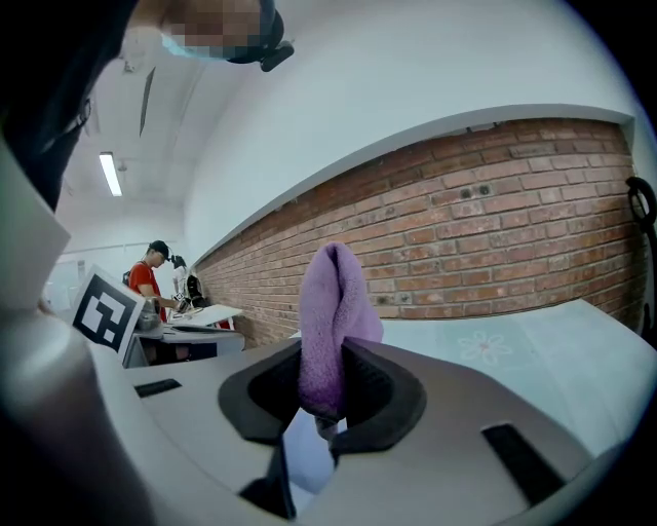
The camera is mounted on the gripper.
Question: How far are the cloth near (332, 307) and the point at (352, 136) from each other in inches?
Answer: 24.2in

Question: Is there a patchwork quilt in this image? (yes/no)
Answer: No.

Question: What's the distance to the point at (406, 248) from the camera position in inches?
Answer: Its depth is about 21.8in.

